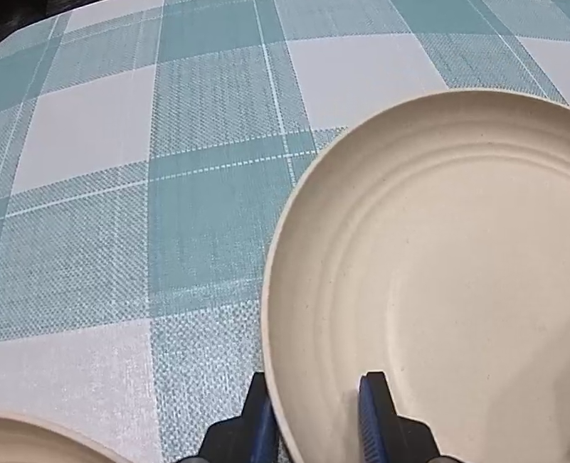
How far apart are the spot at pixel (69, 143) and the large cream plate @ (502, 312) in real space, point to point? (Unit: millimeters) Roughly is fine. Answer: 211
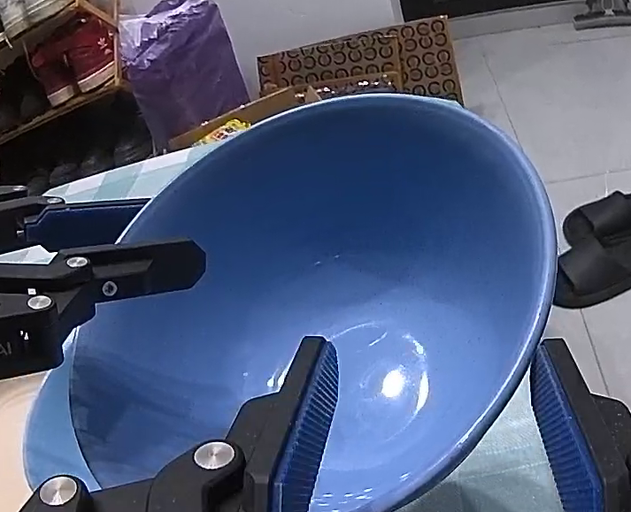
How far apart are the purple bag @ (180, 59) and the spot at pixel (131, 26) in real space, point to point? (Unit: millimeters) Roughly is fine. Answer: 142
